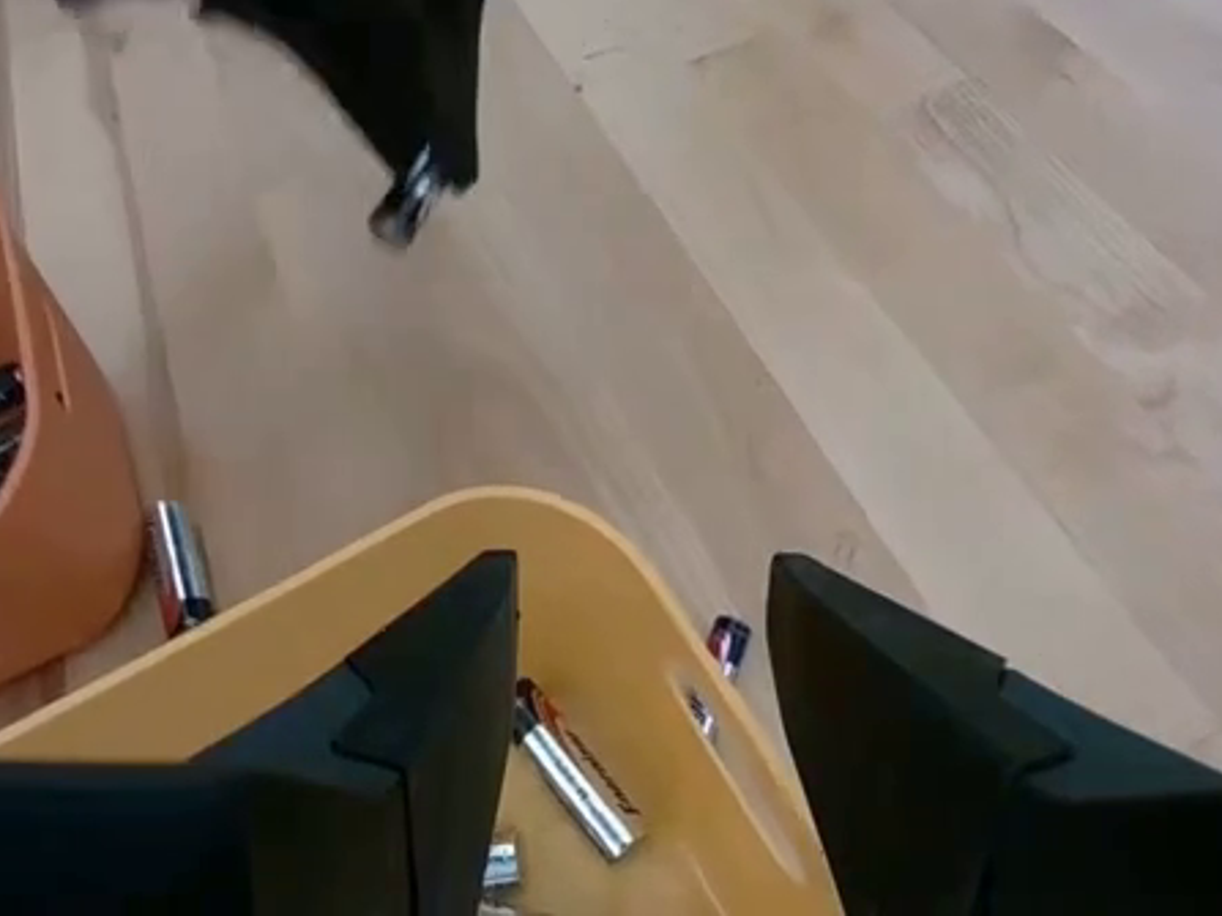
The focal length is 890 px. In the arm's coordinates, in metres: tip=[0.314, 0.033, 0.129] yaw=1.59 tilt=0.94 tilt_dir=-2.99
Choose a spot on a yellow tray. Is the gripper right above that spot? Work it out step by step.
Yellow tray: pixel (728, 859)
Going straight down, the gripper lands at: (692, 728)
Offset right in the image: about 0.005 m
Offset up in the image: about -0.019 m
Image right, in the arm's axes = (cos(yaw), sin(yaw)) = (cos(1.59), sin(1.59)) = (-0.019, 1.000)
Image up, in the arm's axes = (-sin(yaw), cos(yaw)) = (-1.000, -0.019)
Move = offset right * image right + offset up * image up = 0.005 * (-0.019, 1.000) + (-0.019) * (-1.000, -0.019) = (0.019, 0.005) m
New position = tip + move = (0.314, 0.033) + (0.019, 0.005) = (0.333, 0.038) m
Distance to move = sqrt(0.019^2 + 0.005^2) = 0.01965 m
Lined up (within 0.02 m)? 0.01965 < 0.02, so yes
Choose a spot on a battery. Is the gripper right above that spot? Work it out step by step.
Battery: pixel (589, 791)
Going straight down, the gripper lands at: (692, 728)
Offset right in the image: about -0.029 m
Offset up in the image: about -0.001 m
Image right, in the arm's axes = (cos(yaw), sin(yaw)) = (cos(1.59), sin(1.59)) = (-0.019, 1.000)
Image up, in the arm's axes = (-sin(yaw), cos(yaw)) = (-1.000, -0.019)
Move = offset right * image right + offset up * image up = -0.029 * (-0.019, 1.000) + (-0.001) * (-1.000, -0.019) = (0.002, -0.029) m
New position = tip + move = (0.314, 0.033) + (0.002, -0.029) = (0.316, 0.004) m
Distance to move = sqrt(0.002^2 + (-0.029)^2) = 0.029 m
Lined up (within 0.02 m)? 0.029 >= 0.02, so no
